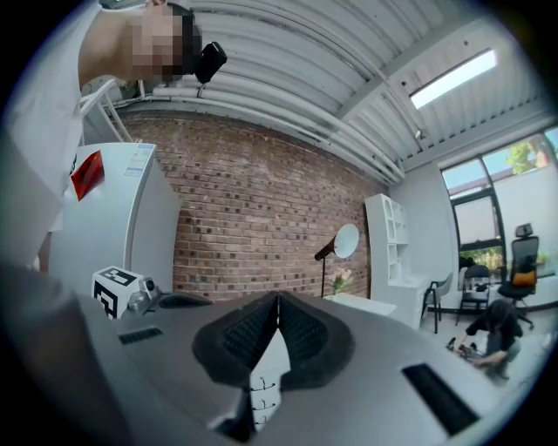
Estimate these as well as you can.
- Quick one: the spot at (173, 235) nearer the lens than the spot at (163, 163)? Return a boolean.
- True
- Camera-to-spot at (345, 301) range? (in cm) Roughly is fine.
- 100 centimeters.
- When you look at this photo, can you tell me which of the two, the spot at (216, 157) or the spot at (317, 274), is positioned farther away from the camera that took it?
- The spot at (317, 274).
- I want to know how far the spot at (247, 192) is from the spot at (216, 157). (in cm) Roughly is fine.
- 43 centimeters.
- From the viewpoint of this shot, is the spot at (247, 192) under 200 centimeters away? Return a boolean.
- True
